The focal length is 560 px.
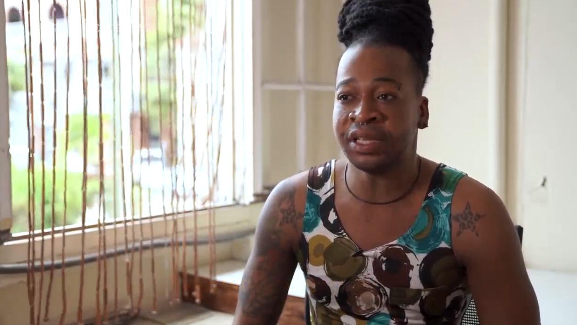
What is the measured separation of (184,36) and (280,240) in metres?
1.19

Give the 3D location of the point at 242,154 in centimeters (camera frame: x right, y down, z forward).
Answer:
(-20, -3, 241)

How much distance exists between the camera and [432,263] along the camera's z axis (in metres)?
1.01

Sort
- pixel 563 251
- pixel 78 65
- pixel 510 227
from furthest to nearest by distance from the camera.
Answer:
1. pixel 563 251
2. pixel 78 65
3. pixel 510 227

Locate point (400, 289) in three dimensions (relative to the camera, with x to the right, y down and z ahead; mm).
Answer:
(205, 232, 1029)

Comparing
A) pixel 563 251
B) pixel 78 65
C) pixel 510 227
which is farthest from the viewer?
pixel 563 251

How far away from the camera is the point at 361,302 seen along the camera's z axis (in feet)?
3.48

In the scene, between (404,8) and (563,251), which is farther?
(563,251)

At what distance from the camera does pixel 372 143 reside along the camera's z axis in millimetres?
998

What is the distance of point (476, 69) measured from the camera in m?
2.44

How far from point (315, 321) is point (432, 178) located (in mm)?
379

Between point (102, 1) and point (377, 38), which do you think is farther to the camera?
point (102, 1)

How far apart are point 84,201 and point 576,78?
183 centimetres

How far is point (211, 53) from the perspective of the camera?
2145mm

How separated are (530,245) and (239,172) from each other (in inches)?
48.9

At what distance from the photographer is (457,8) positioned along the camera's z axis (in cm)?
250

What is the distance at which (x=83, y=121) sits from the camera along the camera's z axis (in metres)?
1.69

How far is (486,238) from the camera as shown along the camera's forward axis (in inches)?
38.8

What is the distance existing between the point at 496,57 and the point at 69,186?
1.75 m

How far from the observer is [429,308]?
103cm

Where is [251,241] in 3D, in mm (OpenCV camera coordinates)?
(-157, 338, 2401)

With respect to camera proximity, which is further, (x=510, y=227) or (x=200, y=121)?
(x=200, y=121)

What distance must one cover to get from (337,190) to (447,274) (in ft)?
0.88
